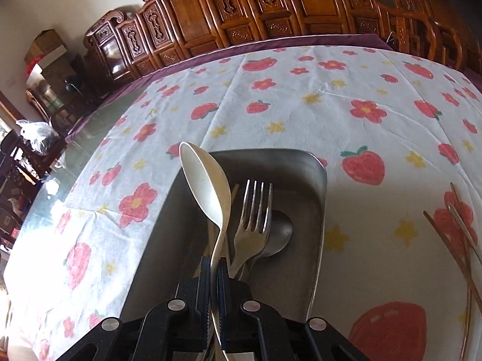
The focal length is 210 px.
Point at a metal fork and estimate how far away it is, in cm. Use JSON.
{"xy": [251, 235], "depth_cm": 15.7}
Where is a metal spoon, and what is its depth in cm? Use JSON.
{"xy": [280, 235], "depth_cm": 17.0}
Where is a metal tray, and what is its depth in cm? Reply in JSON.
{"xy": [283, 280], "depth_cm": 15.4}
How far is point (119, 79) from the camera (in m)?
1.310
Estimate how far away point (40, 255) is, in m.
0.342
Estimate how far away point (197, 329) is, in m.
0.069
